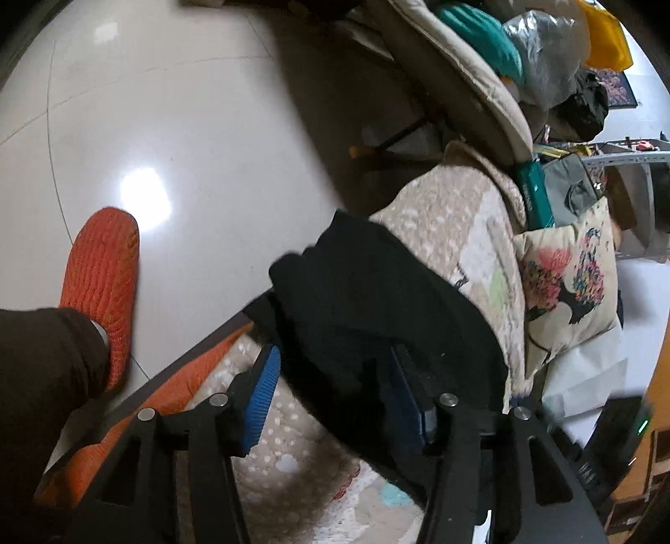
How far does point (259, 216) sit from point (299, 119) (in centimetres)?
29.7

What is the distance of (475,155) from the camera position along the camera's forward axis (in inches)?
15.49

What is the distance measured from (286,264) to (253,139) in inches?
17.94

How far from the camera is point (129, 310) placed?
0.27 meters

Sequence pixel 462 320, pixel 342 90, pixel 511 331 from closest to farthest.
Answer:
1. pixel 462 320
2. pixel 511 331
3. pixel 342 90

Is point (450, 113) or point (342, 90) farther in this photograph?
point (342, 90)

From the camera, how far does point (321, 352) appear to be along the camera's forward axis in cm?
13.3

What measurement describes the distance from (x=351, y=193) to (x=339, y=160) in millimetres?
96

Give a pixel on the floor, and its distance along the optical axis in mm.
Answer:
(189, 126), 376 mm

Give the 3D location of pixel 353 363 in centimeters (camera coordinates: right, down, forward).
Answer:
(1.1, 4.5, 13.7)

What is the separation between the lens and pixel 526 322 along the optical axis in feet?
1.54

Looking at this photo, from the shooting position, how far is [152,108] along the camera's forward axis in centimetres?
32.0

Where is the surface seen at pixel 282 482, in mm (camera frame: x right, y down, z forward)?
(-28, 107, 104)

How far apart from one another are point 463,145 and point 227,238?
48.4cm

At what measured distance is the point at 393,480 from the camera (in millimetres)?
135

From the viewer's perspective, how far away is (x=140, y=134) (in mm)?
314

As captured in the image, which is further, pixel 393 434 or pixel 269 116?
pixel 269 116

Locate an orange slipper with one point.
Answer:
(101,285)

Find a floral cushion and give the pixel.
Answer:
(574,285)

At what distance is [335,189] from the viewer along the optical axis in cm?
61.6

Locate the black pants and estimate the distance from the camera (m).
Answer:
[377,301], 0.160 m

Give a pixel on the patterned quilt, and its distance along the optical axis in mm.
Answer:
[473,226], 292 mm
